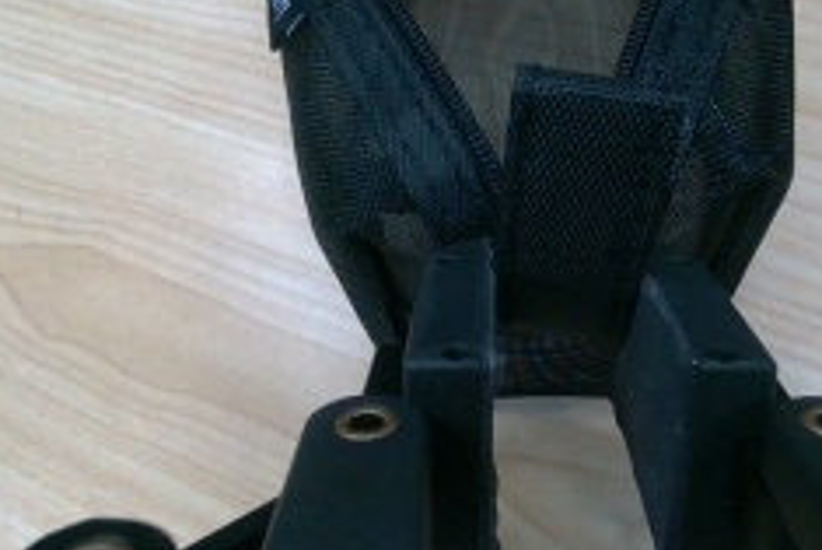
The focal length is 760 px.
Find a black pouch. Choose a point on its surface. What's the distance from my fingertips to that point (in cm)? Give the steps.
Where the fingertips would meet: at (541, 317), depth ~ 11.2 cm
Black pouch: at (529, 15), depth ~ 20.9 cm
Forward = object depth - fingertip depth = 20.9 - 11.2 = 9.7 cm
Right of the fingertips ~ 0.4 cm
Down from the fingertips ~ -7.7 cm
Distance = sqrt(forward**2 + right**2 + down**2) = sqrt(9.7**2 + 0.4**2 + (-7.7)**2) = 12.4 cm
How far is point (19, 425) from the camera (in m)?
0.156
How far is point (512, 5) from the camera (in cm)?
21.2
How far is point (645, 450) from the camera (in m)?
0.088
